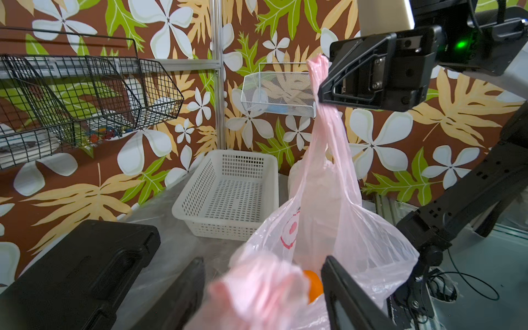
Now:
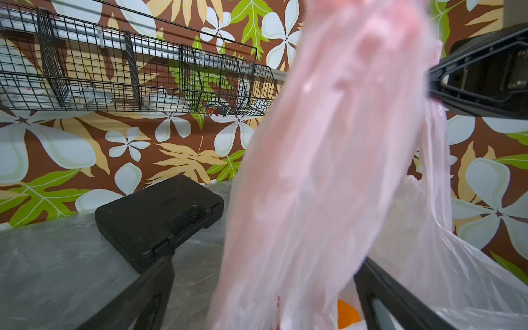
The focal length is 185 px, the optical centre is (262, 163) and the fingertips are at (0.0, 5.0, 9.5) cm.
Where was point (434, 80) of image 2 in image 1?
[327, 92]
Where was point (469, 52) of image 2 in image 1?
[347, 65]
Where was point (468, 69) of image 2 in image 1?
[347, 77]
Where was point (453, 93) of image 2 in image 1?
[341, 99]
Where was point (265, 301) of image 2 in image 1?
out of view
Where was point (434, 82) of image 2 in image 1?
[328, 93]
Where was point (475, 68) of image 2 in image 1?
[351, 74]
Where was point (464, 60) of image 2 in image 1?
[345, 72]
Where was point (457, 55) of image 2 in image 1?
[339, 67]
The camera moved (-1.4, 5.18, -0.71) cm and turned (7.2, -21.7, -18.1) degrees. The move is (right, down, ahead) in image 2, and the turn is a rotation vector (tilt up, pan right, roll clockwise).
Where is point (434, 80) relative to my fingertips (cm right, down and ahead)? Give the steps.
Same point in image 1: (327, 92)
Lens distortion: small
Corrected for the turn = (327, 92) rotated by (-7.2, 21.7, 18.1) degrees = (439, 144)
Disparity in y = 144 - 80 = 64 px
Pixels from centre = 144 - 163 = -19 px
Depth = (focal length · move down - pixels from centre · move ahead) / disparity = (185 · 5.18 - (-19) · (-0.71)) / 64 = (958.3 - 13.49) / 64 = 944.81 / 64 = 14.8 cm
Right of the camera ≈ 13.8 cm
Down from the camera ≈ -6.2 cm
From the fingertips = (right, down, depth) - fingertips = (13.8, -6.2, 14.8) - (0.0, 5.0, 9.5) = (13.8, -11.2, 5.3) cm
Is that point where the fingertips would close? no
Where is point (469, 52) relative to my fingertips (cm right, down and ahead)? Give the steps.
Same point in image 1: (347, 65)
Lens distortion: small
Corrected for the turn = (347, 65) rotated by (-7.2, 21.7, 18.1) degrees = (481, 117)
Disparity in y = 117 - 52 = 65 px
Pixels from centre = 117 - 163 = -46 px
Depth = (focal length · move down - pixels from centre · move ahead) / disparity = (185 · 5.18 - (-46) · (-0.71)) / 65 = (958.3 - 32.66) / 65 = 925.64 / 65 = 14.2 cm
Right of the camera ≈ 15.9 cm
Down from the camera ≈ -7.9 cm
From the fingertips = (right, down, depth) - fingertips = (15.9, -7.9, 14.2) - (0.0, 5.0, 9.5) = (15.9, -12.9, 4.7) cm
Is that point where the fingertips would close? no
